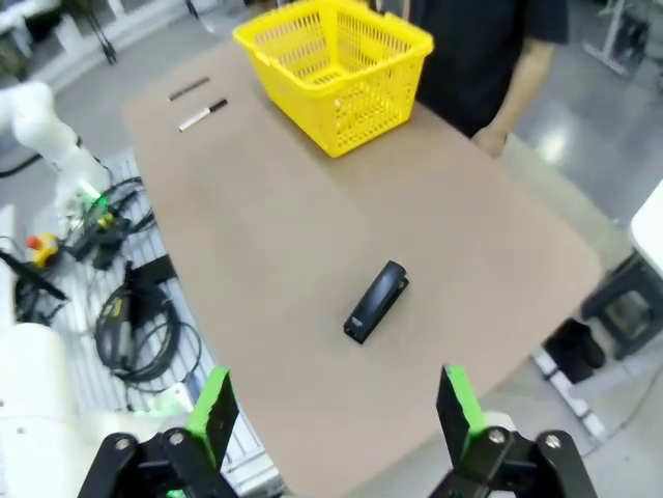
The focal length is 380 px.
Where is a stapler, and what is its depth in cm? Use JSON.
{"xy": [375, 301], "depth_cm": 49.4}
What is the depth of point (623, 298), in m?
1.35
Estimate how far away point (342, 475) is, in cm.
42.9
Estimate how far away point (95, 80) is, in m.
3.03
